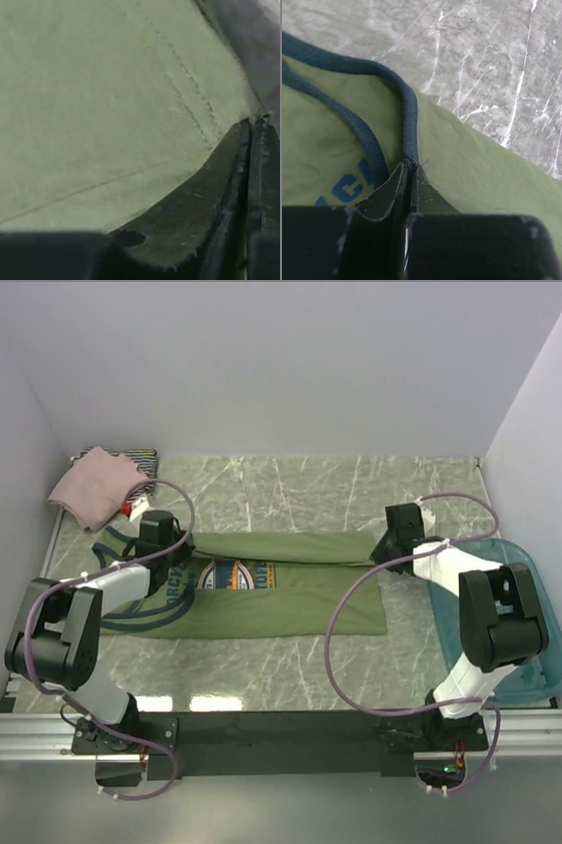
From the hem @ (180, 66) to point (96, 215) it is 7.4 centimeters.
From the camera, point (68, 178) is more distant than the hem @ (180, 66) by 4.5 centimeters.
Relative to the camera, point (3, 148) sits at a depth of 22.8 centimeters.
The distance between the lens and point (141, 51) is 17.7 centimeters.
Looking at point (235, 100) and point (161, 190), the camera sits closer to point (235, 100).
